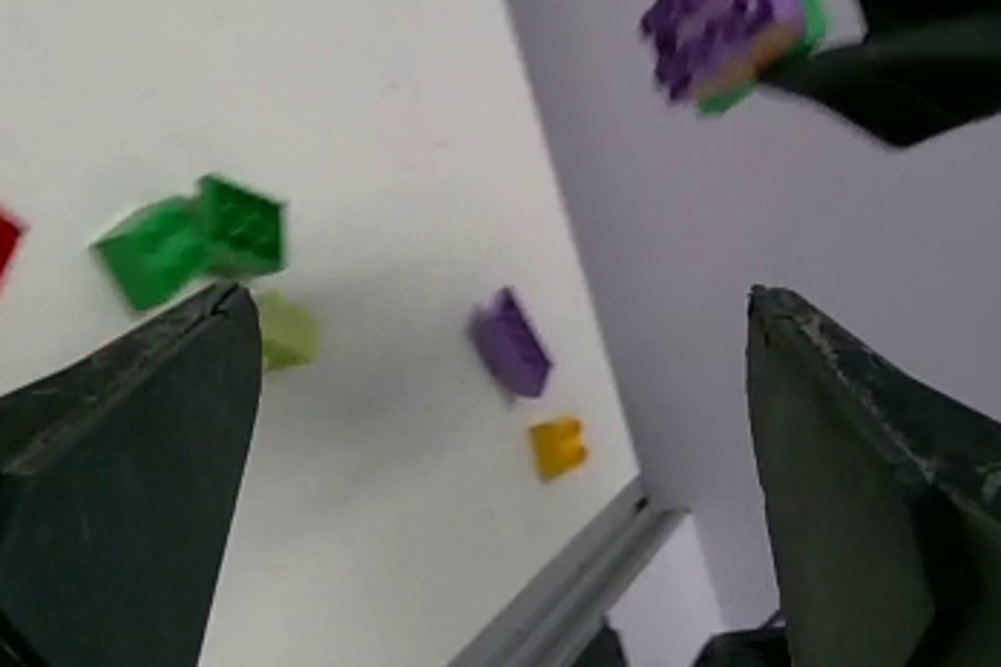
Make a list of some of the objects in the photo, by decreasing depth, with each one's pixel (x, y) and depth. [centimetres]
small orange block: [559, 447]; 69.8 cm
purple toy block: [501, 332]; 65.9 cm
green toy block: [243, 228]; 47.6 cm
green toy block: [159, 251]; 43.3 cm

